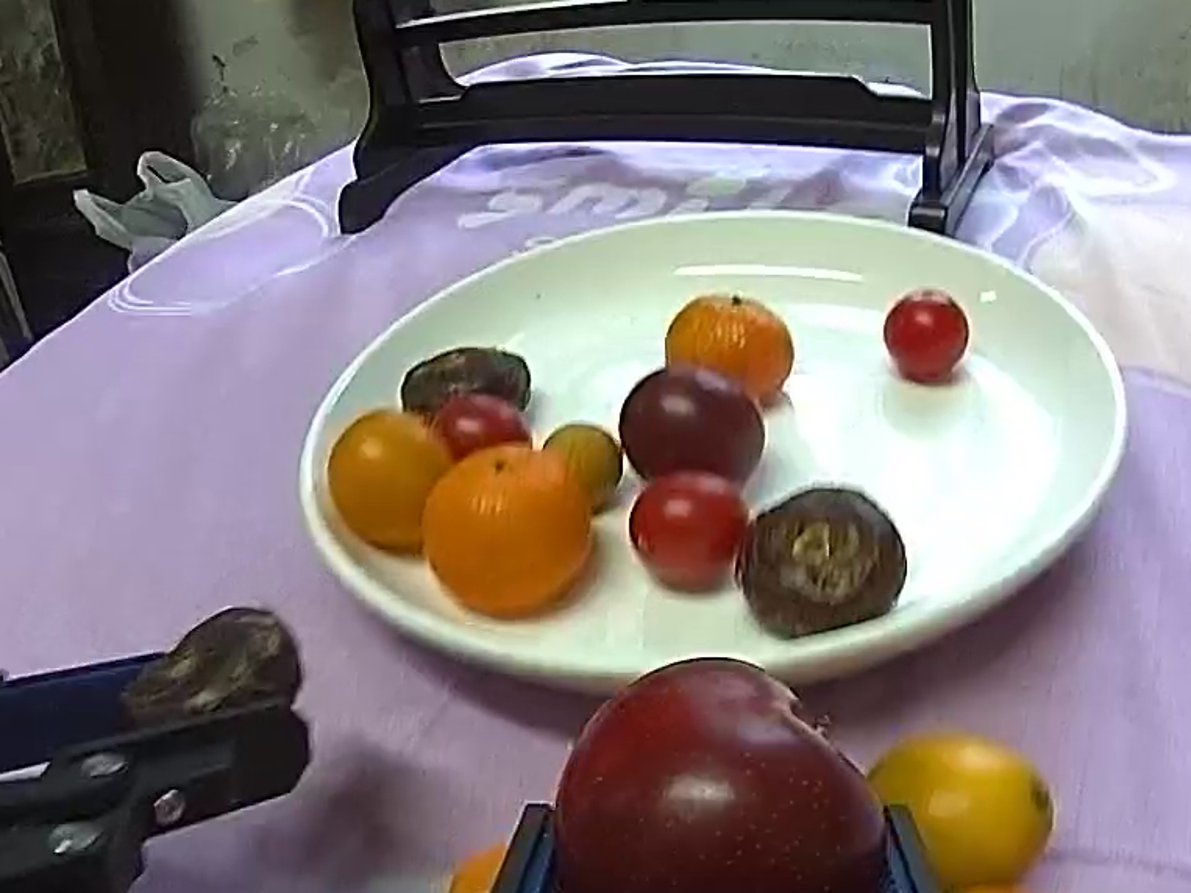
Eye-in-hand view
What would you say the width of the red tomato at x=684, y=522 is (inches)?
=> 1.2 inches.
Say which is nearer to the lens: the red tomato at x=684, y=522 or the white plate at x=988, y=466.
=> The red tomato.
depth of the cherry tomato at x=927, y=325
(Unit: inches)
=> 12.3 inches.
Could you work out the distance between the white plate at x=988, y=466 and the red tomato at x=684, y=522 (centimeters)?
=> 10.3 centimeters.
